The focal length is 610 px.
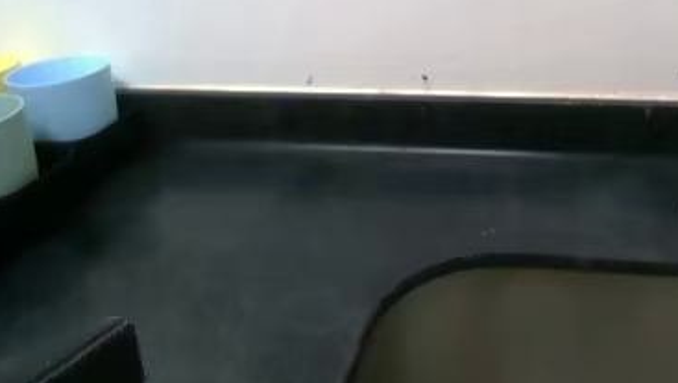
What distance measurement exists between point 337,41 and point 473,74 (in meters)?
0.116

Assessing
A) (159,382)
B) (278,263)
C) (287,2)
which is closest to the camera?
(159,382)

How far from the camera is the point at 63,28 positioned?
1.843 feet

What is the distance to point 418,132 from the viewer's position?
495 mm

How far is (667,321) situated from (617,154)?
0.506 feet

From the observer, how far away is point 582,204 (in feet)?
1.313

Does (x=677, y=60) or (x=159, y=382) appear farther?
(x=677, y=60)

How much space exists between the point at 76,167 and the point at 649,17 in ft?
1.459

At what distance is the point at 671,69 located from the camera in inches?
17.04

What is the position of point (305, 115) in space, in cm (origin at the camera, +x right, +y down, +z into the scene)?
(-2.6, -6.4, 51.8)

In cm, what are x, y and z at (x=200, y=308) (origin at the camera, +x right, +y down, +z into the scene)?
(-7.7, 6.6, 36.7)

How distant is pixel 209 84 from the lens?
0.550m

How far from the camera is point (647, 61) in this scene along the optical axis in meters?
0.435

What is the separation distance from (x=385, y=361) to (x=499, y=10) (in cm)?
27.6

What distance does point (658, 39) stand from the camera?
0.425 metres

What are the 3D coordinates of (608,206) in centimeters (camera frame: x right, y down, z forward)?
(18.5, 1.1, 39.4)

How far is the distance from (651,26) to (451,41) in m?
0.154

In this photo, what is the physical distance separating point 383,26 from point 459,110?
9.1 centimetres

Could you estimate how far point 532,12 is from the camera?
0.443 m

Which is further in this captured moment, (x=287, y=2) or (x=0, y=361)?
(x=287, y=2)

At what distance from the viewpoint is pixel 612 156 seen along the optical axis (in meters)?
0.450

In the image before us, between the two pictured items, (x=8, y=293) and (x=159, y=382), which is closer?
(x=159, y=382)

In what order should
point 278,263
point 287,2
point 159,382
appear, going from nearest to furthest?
1. point 159,382
2. point 278,263
3. point 287,2
